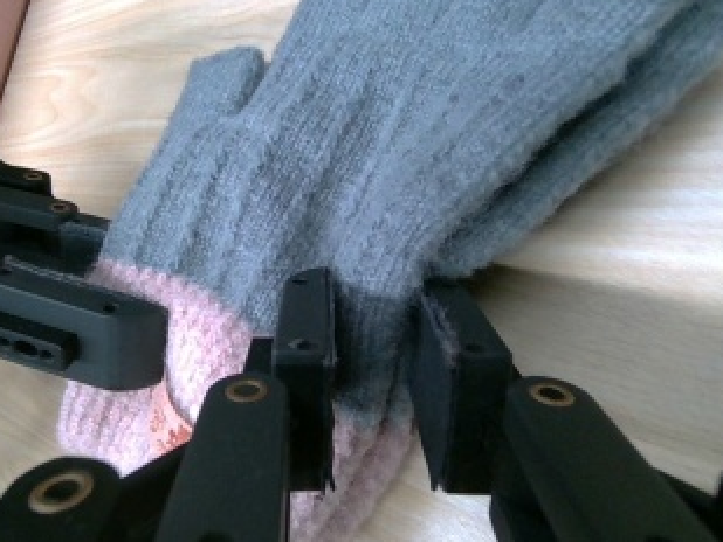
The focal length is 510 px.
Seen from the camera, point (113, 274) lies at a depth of 4.4 in.
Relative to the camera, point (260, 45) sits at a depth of 7.0 in.
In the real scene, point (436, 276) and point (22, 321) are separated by 3.5 in, point to point.
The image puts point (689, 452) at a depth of 3.6 in.
